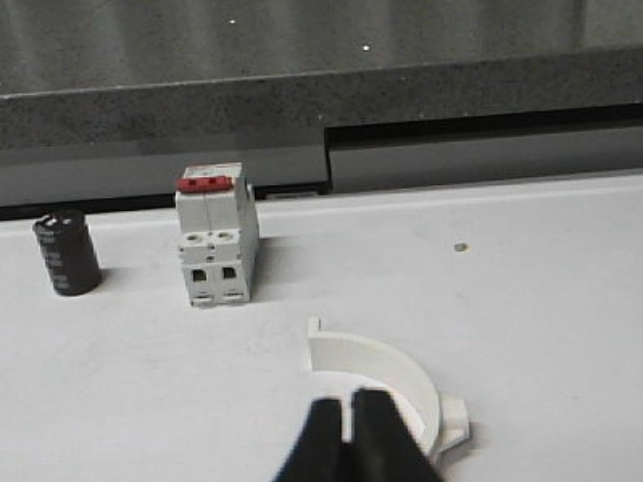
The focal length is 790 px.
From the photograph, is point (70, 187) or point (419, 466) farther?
point (70, 187)

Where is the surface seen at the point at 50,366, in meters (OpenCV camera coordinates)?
(-0.147, 0.068, 0.439)

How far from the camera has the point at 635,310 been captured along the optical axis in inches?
16.76

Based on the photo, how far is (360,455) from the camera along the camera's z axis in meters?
0.093

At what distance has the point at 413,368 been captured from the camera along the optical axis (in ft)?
1.221

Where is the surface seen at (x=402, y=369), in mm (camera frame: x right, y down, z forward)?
(39, 62, 380)

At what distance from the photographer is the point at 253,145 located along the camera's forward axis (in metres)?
0.577

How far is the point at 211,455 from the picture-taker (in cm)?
36.5

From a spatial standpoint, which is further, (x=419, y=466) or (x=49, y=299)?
(x=49, y=299)

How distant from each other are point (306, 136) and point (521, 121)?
15.7 centimetres

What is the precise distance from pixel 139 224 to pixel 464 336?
0.265 metres

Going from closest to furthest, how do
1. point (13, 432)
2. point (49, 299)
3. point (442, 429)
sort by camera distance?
point (442, 429) < point (13, 432) < point (49, 299)

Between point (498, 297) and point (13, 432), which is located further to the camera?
point (498, 297)

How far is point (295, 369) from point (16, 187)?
0.297 meters

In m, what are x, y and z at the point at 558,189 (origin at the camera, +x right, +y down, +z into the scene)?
(0.168, -0.036, 0.558)

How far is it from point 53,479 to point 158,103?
0.269 meters

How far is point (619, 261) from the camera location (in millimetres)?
468

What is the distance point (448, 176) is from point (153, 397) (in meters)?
0.284

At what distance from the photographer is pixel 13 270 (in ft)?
1.761

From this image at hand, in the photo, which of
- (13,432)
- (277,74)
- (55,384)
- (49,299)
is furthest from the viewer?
(277,74)

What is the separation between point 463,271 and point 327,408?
0.375 meters

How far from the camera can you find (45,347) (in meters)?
0.455

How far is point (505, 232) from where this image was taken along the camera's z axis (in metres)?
0.512
